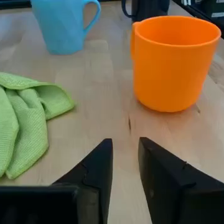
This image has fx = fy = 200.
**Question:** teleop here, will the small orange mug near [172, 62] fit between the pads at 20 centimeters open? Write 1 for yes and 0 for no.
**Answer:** 1

